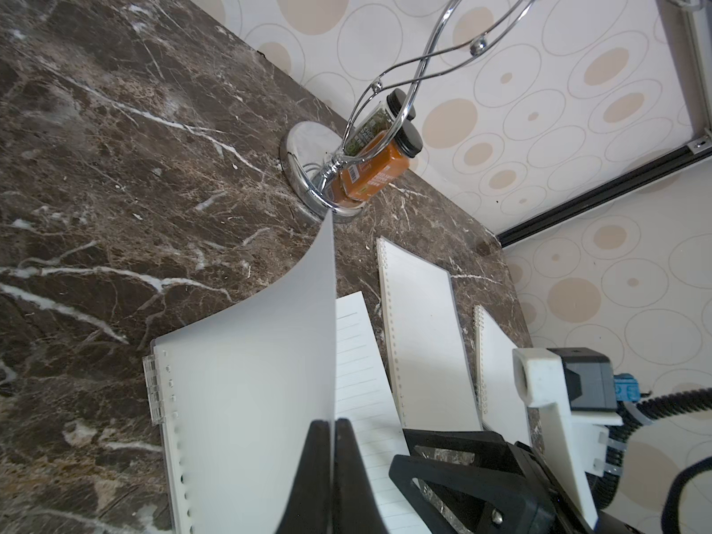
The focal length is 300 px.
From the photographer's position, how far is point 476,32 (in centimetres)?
48.7

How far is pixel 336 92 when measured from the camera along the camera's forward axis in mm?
538

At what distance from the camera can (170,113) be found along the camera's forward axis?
28.8cm

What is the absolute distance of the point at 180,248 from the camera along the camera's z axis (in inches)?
9.74

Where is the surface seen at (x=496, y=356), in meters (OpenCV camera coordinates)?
(0.256, 0.155, 0.584)

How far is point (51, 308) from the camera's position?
174mm

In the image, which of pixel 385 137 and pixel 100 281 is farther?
pixel 385 137

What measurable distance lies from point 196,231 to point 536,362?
280 mm

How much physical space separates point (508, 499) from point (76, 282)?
30.1 cm

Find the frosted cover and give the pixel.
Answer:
(256, 369)

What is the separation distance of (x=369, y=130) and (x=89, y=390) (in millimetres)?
379

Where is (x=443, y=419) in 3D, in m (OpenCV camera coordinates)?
(0.113, 0.189, 0.409)

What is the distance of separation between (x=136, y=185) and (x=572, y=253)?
0.934m

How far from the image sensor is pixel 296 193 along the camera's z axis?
14.80 inches

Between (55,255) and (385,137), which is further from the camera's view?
(385,137)

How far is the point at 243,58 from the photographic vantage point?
402 millimetres

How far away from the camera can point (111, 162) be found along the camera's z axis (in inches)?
9.15

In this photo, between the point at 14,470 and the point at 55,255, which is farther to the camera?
the point at 55,255
